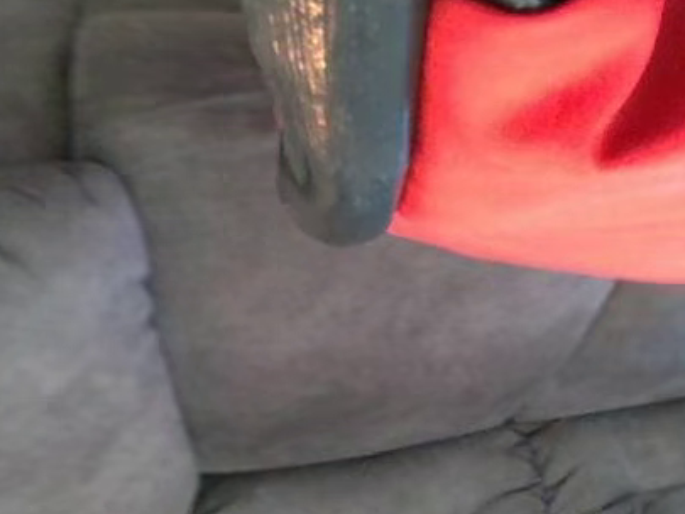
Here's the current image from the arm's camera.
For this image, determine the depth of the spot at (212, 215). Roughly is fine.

51 centimeters

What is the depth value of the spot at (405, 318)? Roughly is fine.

63 centimeters

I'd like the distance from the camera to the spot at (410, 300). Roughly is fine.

61 centimeters

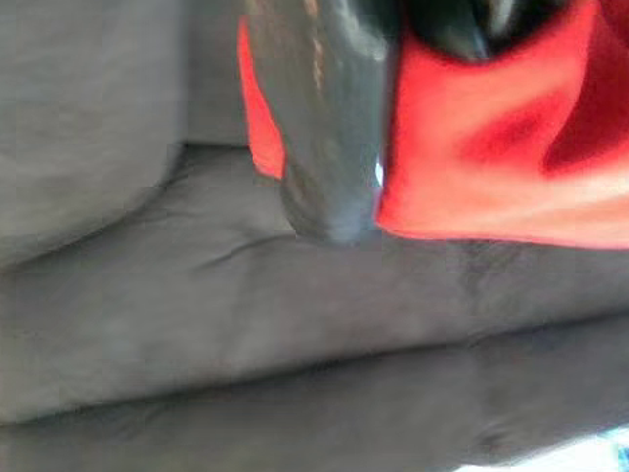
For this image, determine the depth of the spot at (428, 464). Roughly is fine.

81 centimeters

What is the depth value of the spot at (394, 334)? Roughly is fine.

84 centimeters

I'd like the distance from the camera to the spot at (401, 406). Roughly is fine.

81 centimeters

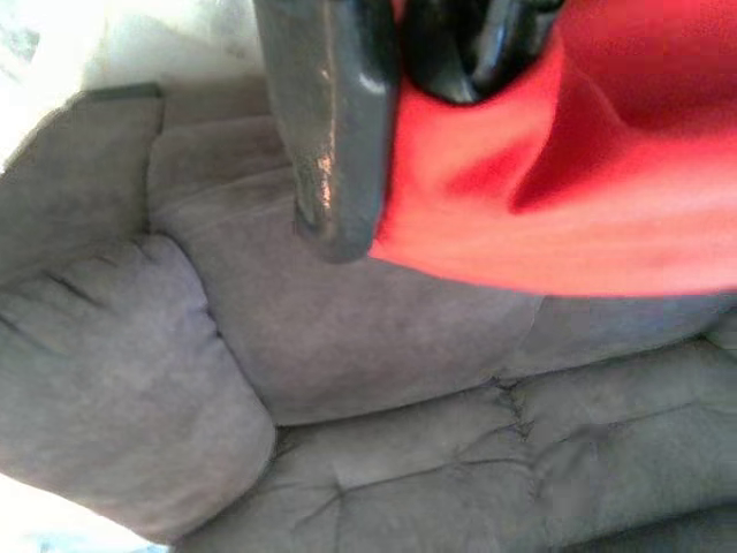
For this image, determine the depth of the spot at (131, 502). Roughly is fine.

61 centimeters

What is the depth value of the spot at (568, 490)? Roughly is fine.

89 centimeters

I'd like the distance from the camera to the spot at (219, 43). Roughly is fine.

73 centimeters

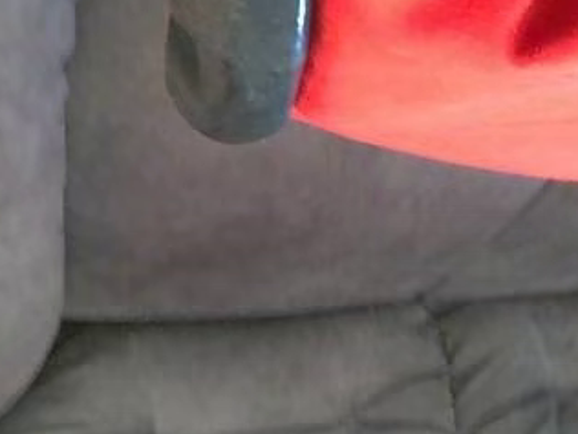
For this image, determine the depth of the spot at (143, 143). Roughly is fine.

51 centimeters

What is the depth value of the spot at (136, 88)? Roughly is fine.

46 centimeters

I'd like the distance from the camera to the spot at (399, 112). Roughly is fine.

8 centimeters

